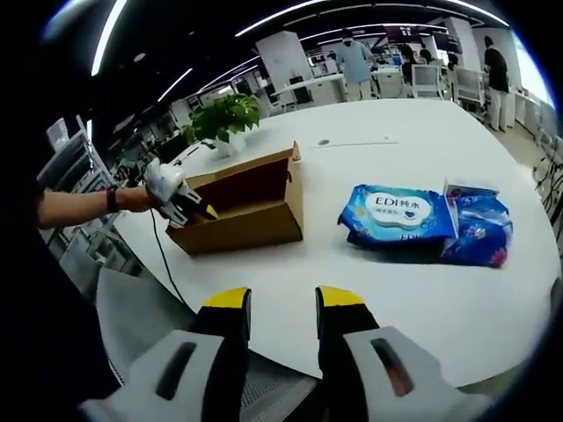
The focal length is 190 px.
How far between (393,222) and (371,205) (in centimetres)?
5.0

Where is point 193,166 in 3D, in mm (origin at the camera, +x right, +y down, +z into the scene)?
(-538, -252, 1012)

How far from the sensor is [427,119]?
0.496m

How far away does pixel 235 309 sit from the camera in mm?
81

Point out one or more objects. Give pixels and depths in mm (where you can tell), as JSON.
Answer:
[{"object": "box", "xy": [242, 211]}, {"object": "blue wet-wipe packs", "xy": [400, 215], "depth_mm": 230}]

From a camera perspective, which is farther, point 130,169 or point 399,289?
point 130,169

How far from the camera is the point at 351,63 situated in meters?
1.778

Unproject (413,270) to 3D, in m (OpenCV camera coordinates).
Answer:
(0.184, 0.088, 0.203)

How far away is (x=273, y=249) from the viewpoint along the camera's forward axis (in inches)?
13.11

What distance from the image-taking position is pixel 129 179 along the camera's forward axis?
3752 millimetres

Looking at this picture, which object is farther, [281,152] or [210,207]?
[281,152]

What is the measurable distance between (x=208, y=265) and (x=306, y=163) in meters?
0.377

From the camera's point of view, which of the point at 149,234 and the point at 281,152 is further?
the point at 149,234

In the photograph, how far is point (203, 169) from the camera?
86.9 cm

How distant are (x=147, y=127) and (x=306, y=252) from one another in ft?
20.190

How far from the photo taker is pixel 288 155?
20.64 inches

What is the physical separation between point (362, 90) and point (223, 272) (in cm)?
279.6

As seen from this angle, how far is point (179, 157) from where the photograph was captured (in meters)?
1.523
